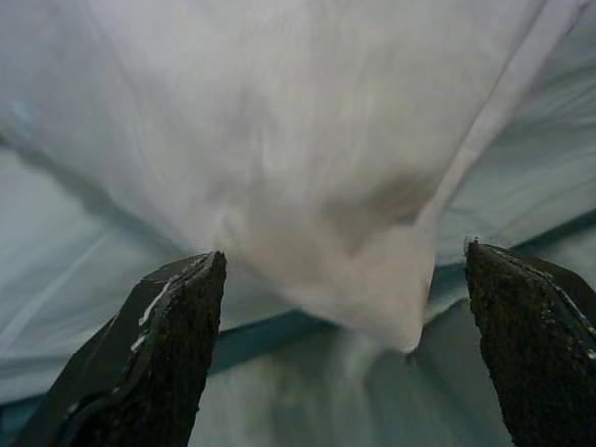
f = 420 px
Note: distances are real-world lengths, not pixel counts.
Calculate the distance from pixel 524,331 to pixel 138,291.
It's about 7 centimetres.

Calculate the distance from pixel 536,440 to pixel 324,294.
It's about 6 centimetres.

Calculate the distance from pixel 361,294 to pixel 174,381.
It's about 6 centimetres.

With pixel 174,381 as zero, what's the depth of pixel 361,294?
Around 5 centimetres, I think.

